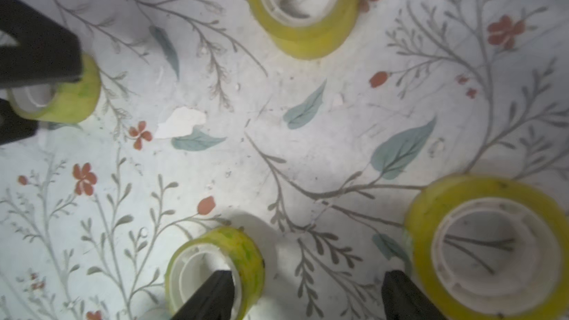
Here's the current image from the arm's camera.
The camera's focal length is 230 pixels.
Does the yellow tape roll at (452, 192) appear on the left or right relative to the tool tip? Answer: right
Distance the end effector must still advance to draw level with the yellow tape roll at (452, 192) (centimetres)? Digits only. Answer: 0.5
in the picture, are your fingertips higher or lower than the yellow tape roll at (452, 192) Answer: lower
